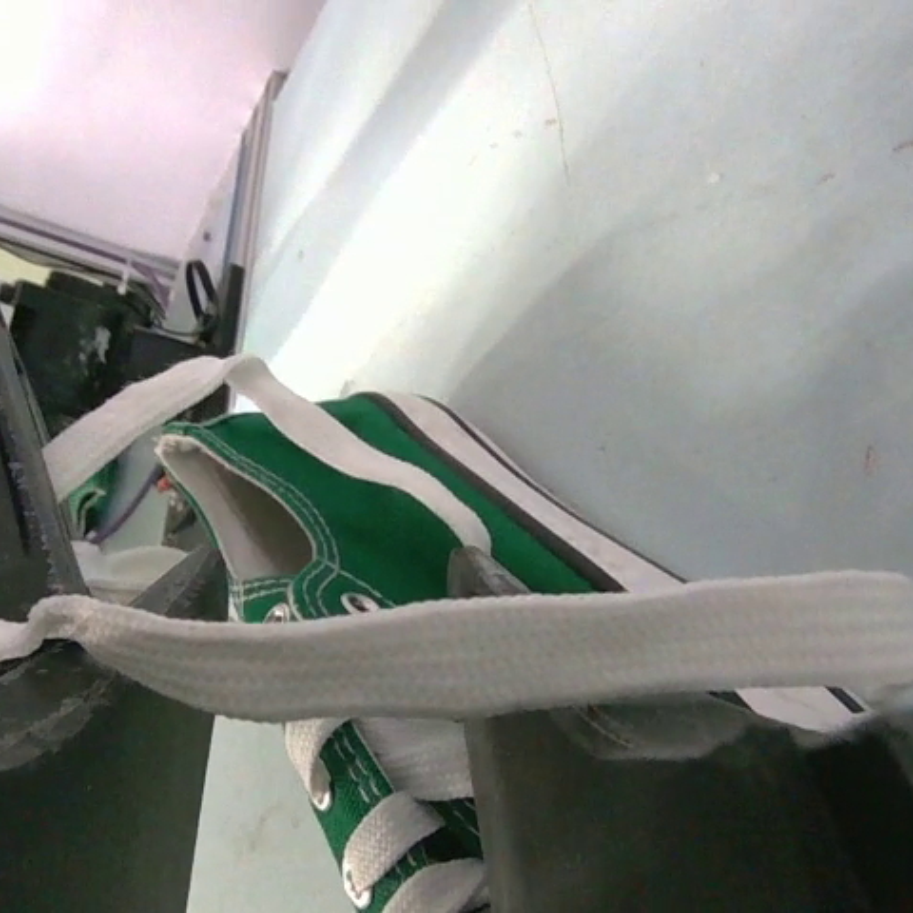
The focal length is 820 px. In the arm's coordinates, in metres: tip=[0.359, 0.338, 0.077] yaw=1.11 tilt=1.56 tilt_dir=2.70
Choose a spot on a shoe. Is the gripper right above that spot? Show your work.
Shoe: at (379, 524)
Going straight down, the gripper lands at: (331, 556)
Gap right in the image ≈ -0.016 m, after correcting for the viewing angle (in raw pixels, the point is right of the landing spot)
Gap up in the image ≈ 0.023 m
Image right, in the arm's axes = (cos(yaw), sin(yaw)) = (cos(1.11), sin(1.11)) = (0.445, 0.896)
Image up, in the arm's axes = (-sin(yaw), cos(yaw)) = (-0.896, 0.445)
Move = gap right · image right + gap up · image up = -0.016 · (0.445, 0.896) + 0.023 · (-0.896, 0.445) = (-0.028, -0.004) m
New position = tip + move = (0.359, 0.338) + (-0.028, -0.004) = (0.331, 0.334) m
Distance to move = √((-0.028)² + (-0.004)²) = 0.028 m
Lined up (within 0.02 m)? 0.028 ≥ 0.02, so no
